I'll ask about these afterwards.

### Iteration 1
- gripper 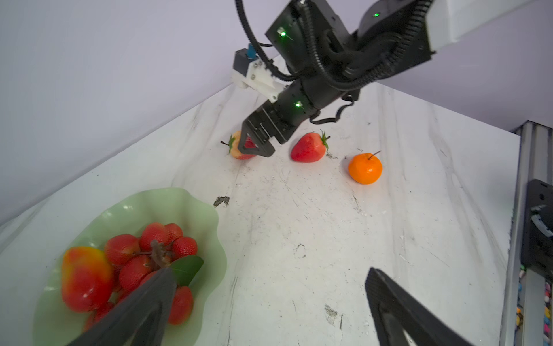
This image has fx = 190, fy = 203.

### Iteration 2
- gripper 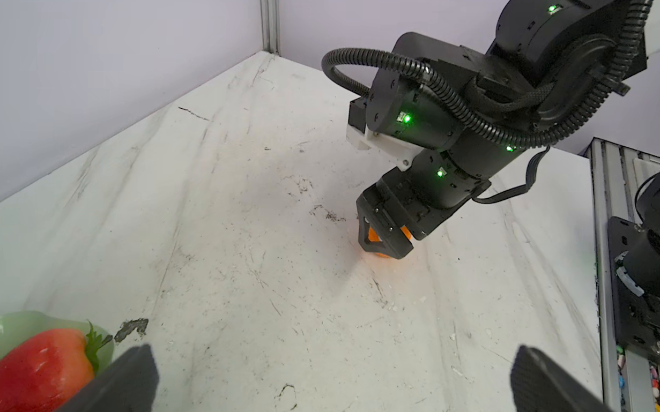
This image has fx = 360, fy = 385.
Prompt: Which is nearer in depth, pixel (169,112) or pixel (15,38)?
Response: pixel (15,38)

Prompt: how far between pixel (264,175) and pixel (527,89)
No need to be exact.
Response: 39 cm

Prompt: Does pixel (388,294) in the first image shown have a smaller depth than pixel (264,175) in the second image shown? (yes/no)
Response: yes

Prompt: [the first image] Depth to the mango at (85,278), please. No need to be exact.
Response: 23 cm

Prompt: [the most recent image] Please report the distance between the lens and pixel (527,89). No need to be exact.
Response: 23 cm

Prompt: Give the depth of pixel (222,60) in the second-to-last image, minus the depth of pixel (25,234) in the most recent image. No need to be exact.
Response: 13 cm

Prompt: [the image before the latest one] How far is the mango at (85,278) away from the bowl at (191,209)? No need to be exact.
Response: 14 cm

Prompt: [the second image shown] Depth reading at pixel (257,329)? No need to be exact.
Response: 39 cm

